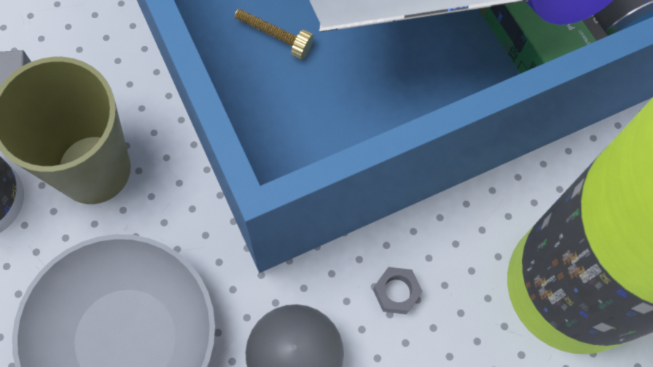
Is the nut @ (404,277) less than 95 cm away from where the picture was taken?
yes
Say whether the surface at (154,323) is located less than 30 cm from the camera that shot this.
no
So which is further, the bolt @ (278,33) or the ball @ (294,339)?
The more distant is the bolt.
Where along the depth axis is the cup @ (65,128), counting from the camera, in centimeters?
53.7 cm.
